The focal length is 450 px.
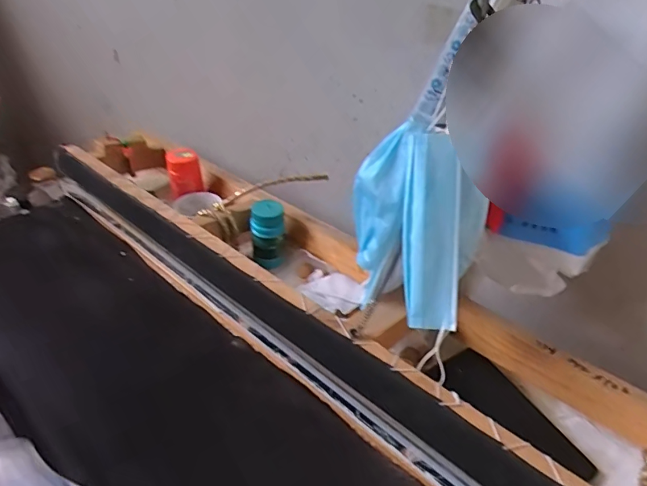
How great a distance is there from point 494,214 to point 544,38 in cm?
16.9

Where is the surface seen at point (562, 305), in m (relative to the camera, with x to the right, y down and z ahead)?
(0.303, 0.079, 0.576)

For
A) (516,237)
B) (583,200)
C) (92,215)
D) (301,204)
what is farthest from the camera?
(301,204)

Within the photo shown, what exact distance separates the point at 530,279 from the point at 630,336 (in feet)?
0.57

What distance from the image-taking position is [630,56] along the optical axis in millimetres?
362

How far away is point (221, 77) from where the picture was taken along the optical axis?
2.301 feet

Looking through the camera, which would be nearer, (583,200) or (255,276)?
(583,200)

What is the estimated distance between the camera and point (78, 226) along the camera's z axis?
69.7 cm

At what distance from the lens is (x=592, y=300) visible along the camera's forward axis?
556 millimetres

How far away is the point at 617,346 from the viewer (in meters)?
0.56

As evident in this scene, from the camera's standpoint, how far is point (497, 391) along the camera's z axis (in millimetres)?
501

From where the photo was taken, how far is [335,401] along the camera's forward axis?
46.1 cm

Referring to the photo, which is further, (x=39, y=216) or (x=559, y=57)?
(x=39, y=216)

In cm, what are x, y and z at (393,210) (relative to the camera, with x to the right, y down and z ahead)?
(6.8, -3.1, 44.1)

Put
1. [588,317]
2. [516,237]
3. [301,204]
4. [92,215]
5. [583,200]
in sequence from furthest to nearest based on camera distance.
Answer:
1. [301,204]
2. [92,215]
3. [588,317]
4. [516,237]
5. [583,200]

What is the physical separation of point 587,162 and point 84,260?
647 mm

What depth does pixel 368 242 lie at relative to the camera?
48.5 centimetres

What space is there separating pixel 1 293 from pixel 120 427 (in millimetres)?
325

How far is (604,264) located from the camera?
533 millimetres

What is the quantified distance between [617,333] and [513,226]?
0.728 feet

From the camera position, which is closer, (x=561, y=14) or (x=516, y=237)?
(x=561, y=14)

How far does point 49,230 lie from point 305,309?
472 millimetres

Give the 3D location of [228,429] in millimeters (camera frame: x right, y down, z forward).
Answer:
(-106, 206, 503)
